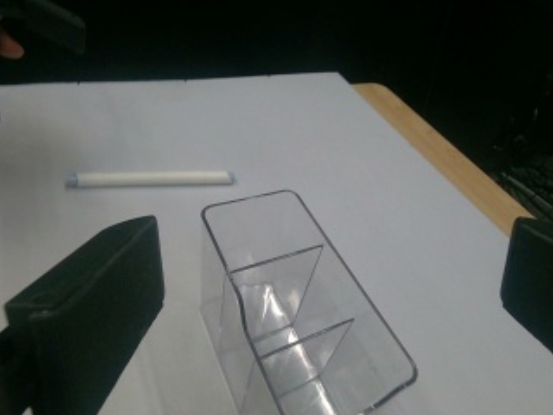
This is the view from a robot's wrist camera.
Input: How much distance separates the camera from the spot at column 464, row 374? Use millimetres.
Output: 280 mm.
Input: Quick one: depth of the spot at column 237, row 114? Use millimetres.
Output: 479 mm.
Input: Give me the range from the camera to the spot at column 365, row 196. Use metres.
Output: 0.409 m.
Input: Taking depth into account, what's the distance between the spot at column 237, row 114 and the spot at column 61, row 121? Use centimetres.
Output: 19.5 cm.
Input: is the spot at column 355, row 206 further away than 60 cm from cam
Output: No.
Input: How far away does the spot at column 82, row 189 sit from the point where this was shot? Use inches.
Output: 13.5 in.
